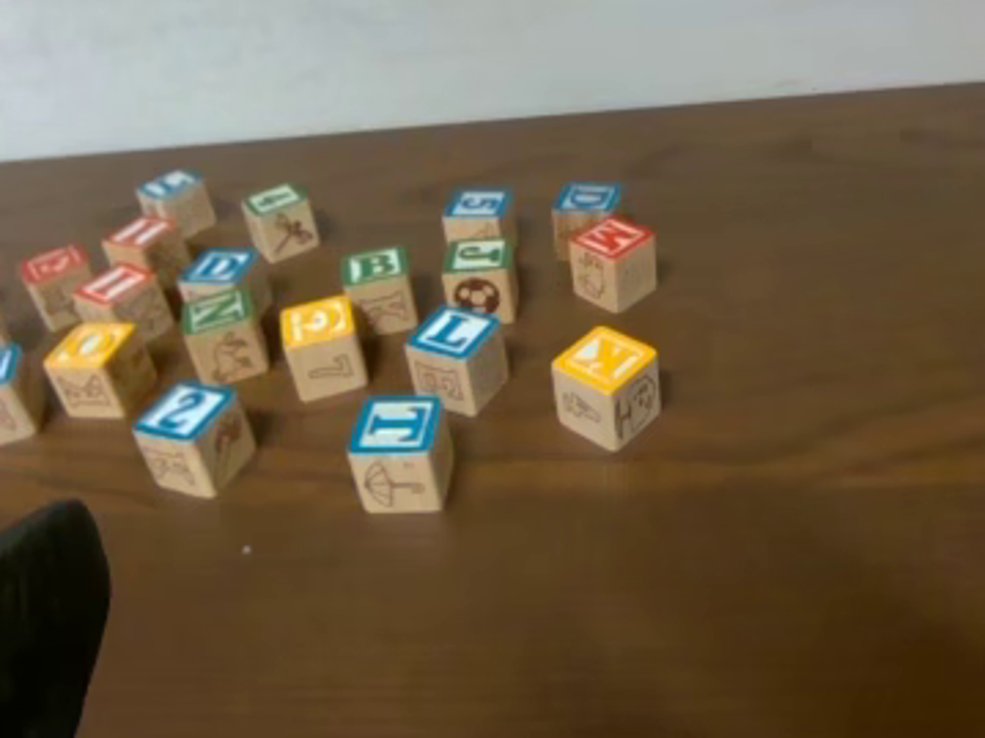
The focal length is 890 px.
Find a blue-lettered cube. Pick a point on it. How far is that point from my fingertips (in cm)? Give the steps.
Where the fingertips would meet: at (538, 580), depth ≈ 9.5 cm
Blue-lettered cube: at (459, 336), depth ≈ 36.0 cm
Forward = object depth - fingertip depth = 36.0 - 9.5 = 26.5 cm
Right of the fingertips ≈ -3.2 cm
Down from the fingertips ≈ -0.1 cm
Straight-line distance = √(forward² + right² + down²) = √(26.5² + (-3.2)² + (-0.1)²) = 26.7 cm
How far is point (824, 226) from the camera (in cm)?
45.7
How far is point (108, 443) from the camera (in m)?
0.376
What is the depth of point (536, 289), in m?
0.437
